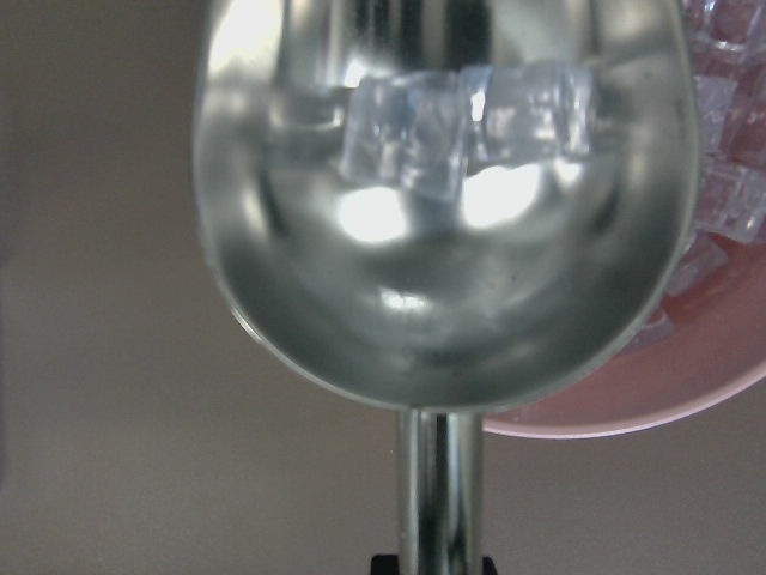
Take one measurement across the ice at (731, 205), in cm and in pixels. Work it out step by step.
True span ≈ 2.3 cm
Edges: (726, 236), (739, 165)
Span in the image = √((739 - 726)² + (236 - 165)²) = 72 px
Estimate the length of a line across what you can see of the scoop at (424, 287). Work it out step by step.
True span ≈ 8.3 cm
Edges: (220, 287), (663, 287)
Span in the image = 663 - 220 = 443 px
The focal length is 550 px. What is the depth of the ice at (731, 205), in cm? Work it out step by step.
Depth = focal length × true span / span in the image = 550 × 2.3 / 72 = 17.6 cm
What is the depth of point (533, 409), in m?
0.163
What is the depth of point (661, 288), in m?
0.101
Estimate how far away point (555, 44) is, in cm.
11.7
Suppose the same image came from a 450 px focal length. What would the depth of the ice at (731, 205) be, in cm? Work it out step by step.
Depth = focal length × true span / span in the image = 450 × 2.3 / 72 = 14.4 cm
